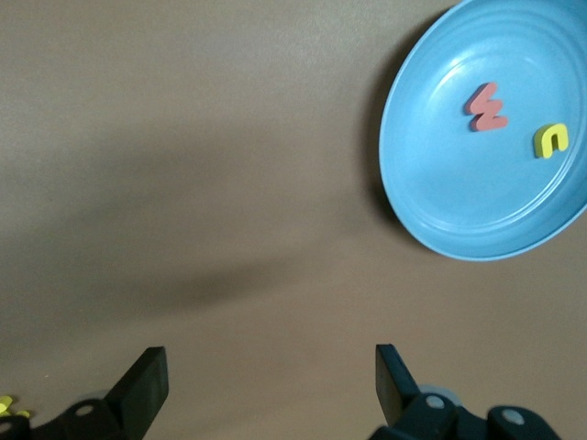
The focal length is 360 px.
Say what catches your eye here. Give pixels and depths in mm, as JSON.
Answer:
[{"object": "red letter", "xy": [487, 108], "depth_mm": 260}, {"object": "blue plate", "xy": [440, 183], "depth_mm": 282}, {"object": "yellow letter", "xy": [551, 140], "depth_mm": 283}]

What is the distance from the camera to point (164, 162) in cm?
25.2

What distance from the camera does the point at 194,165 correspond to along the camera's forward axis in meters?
0.256

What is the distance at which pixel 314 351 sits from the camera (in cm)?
32.4

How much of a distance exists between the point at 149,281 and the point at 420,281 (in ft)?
0.754

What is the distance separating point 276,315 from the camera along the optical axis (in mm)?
306

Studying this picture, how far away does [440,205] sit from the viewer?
0.288 metres

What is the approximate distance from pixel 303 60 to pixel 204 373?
27.1 centimetres

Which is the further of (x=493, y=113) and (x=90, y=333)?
(x=90, y=333)

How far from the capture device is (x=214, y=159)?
25.6cm

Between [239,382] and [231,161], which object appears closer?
[231,161]

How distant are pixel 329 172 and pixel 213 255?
11.1cm

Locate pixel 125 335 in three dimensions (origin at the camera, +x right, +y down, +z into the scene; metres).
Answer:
(-0.141, 0.095, 0.292)

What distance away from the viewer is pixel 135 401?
0.119m

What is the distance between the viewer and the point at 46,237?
257mm

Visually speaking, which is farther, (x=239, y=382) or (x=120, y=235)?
(x=239, y=382)

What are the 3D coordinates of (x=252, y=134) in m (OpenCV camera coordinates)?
(-0.031, -0.063, 0.254)

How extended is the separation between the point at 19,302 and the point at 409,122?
12.81 inches
